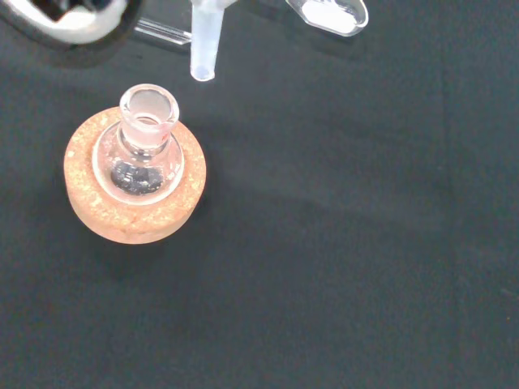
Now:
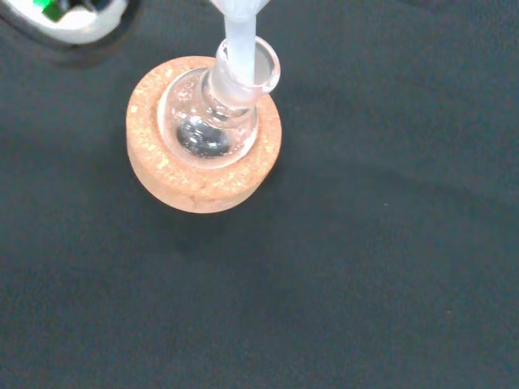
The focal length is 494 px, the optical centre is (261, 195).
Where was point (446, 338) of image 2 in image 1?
[356, 349]
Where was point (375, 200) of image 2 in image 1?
[294, 228]
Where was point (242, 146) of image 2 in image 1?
[171, 183]
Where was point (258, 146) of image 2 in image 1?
[184, 184]
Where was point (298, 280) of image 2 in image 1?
[223, 302]
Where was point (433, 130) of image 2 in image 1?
[347, 165]
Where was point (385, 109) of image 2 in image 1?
[304, 147]
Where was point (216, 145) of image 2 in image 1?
[146, 183]
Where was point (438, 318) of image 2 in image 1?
[349, 332]
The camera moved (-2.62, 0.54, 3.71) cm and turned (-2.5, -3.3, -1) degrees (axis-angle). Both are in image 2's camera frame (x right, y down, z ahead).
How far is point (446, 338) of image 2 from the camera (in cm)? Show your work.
Same point in image 1: (356, 349)
Lens distortion: small
Without the rotation = (356, 349) rotated by (2.5, 3.3, 1) degrees = (382, 329)
Parallax in x = 382 − 446 = -64 px
Pixels from centre = 382 − 261 = 121 px
Depth = (focal length × move right − pixels from centre × move ahead) / parallax = (494 × (-2.62) − 121 × 3.71) / (-64) = (-1294.28 − 448.91) / (-64) = -1743.19 / (-64) = 27.2 cm
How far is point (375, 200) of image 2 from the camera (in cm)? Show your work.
Same point in image 1: (294, 228)
Lens distortion: small
Without the rotation = (294, 228) rotated by (2.5, 3.3, 1) degrees = (322, 207)
Parallax in x = 322 − 375 = -53 px
Pixels from centre = 322 − 261 = 61 px
Depth = (focal length × move right − pixels from centre × move ahead) / parallax = (494 × (-2.62) − 61 × 3.71) / (-53) = (-1294.28 − 226.31) / (-53) = -1520.59 / (-53) = 28.7 cm
